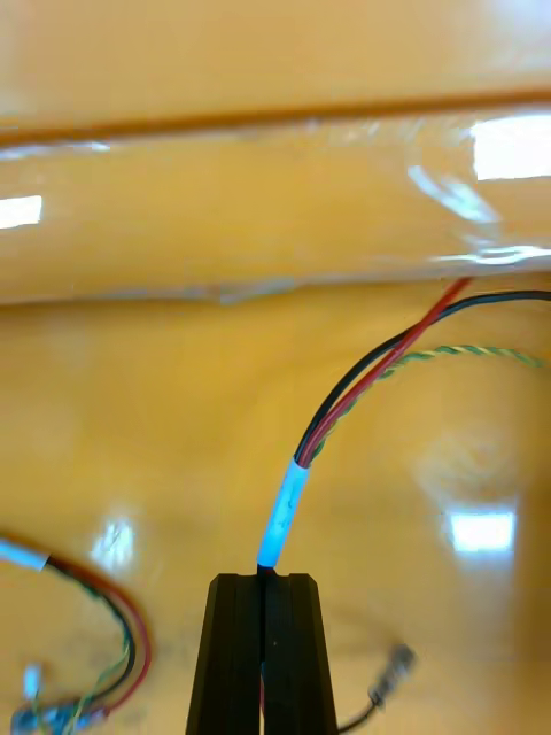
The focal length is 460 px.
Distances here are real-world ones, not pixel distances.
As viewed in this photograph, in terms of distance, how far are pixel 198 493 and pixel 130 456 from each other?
0.02m

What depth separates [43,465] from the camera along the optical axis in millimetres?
128

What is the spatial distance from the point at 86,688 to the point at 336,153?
0.610 feet

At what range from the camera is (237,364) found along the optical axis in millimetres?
119

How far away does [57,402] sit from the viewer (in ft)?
0.40

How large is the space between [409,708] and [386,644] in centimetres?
3.3

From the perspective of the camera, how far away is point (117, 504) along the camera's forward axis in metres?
0.13

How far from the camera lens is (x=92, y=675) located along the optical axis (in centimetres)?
15.4

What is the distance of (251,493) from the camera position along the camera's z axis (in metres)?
0.13

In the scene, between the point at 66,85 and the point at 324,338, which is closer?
the point at 66,85

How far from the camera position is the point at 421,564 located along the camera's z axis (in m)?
0.14

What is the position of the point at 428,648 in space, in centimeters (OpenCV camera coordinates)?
(5.6, 9.6, 15.3)

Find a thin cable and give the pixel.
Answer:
(369,374)

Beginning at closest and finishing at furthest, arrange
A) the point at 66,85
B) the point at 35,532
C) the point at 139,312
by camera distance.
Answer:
the point at 66,85
the point at 139,312
the point at 35,532

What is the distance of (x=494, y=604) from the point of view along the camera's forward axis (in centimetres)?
14.7

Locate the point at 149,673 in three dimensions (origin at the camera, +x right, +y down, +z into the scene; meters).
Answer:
(-0.040, 0.105, 0.154)

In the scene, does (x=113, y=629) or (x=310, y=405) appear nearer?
(x=310, y=405)
